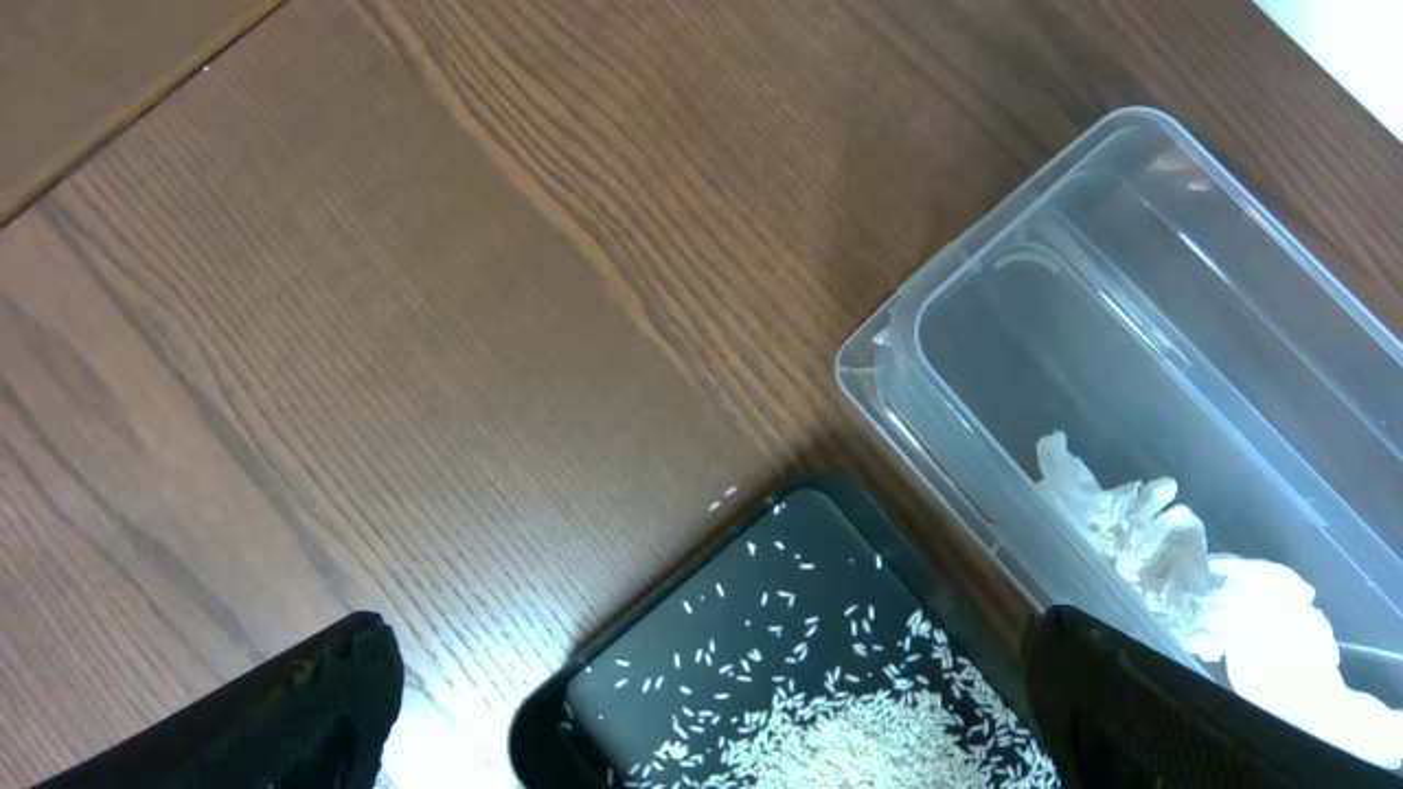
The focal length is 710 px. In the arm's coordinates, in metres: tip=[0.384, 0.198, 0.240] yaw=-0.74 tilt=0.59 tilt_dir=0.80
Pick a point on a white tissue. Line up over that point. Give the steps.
White tissue: at (1230, 601)
Going straight down, the gripper lands at: (693, 533)
Offset right in the image ≈ 0.227 m
Offset up in the image ≈ -0.024 m
Image right, in the arm's axes = (cos(yaw), sin(yaw)) = (cos(-0.74), sin(-0.74)) = (0.738, -0.674)
Image up, in the arm's axes = (-sin(yaw), cos(yaw)) = (0.674, 0.738)
Move = offset right × image right + offset up × image up = 0.227 × (0.738, -0.674) + (-0.024) × (0.674, 0.738) = (0.151, -0.171) m
Goal = tip + move = (0.384, 0.198) + (0.151, -0.171) = (0.535, 0.027) m
Distance to move = √(0.151² + (-0.171)²) = 0.228 m
Lined up to begin with (within 0.02 m)? 0.228 ≥ 0.02, so no
